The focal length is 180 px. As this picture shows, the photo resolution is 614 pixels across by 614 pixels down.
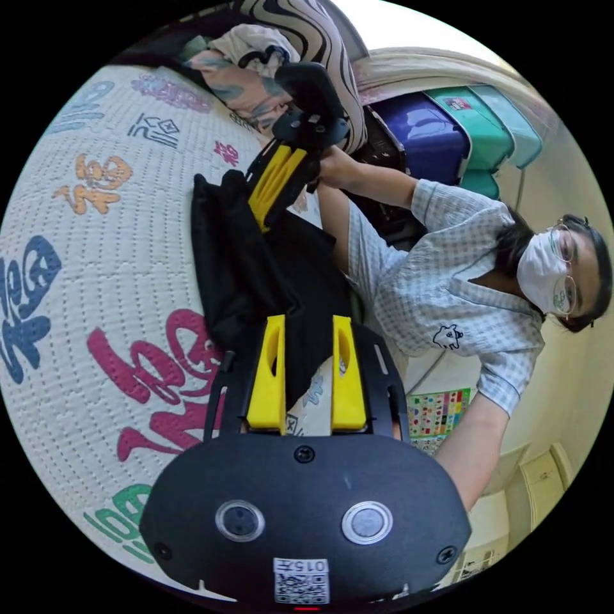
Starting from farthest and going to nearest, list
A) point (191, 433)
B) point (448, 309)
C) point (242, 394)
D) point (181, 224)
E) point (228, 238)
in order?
1. point (448, 309)
2. point (228, 238)
3. point (181, 224)
4. point (191, 433)
5. point (242, 394)

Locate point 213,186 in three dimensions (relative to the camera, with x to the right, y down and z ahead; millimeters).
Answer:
(-98, -128, 138)

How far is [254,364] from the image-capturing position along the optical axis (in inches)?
3.26

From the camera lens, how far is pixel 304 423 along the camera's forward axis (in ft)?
0.740

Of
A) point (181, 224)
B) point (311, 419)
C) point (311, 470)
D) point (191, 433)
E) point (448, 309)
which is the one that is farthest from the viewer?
point (448, 309)

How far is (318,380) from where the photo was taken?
28.5 centimetres

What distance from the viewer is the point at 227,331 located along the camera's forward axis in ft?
0.461

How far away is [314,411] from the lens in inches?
10.10

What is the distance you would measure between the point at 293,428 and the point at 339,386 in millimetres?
177

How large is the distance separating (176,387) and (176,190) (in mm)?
170

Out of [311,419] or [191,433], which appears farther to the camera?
[311,419]

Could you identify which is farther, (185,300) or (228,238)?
(228,238)

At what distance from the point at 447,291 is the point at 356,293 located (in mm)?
340

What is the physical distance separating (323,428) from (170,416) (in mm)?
245

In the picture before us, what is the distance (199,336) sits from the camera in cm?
12.5

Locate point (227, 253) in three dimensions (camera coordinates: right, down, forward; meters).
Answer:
(-0.080, -0.057, 0.155)

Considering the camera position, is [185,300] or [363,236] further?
[363,236]

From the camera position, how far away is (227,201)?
5.62 inches

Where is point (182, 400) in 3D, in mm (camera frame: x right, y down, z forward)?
(-92, 62, 100)

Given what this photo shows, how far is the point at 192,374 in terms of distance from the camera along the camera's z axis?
0.113 meters

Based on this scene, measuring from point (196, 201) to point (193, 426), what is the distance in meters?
0.189

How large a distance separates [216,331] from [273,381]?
0.085 meters

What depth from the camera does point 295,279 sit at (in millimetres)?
263
